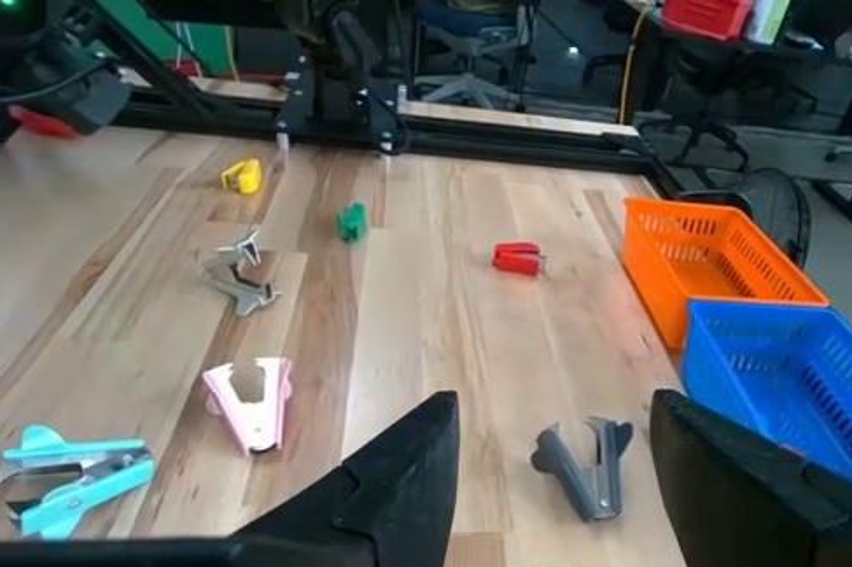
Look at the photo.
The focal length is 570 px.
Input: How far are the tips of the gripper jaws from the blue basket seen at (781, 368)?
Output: 355 millimetres
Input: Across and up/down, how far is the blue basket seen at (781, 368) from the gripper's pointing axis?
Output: right: 185 millimetres, down: 124 millimetres
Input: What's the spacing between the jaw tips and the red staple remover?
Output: 368 millimetres
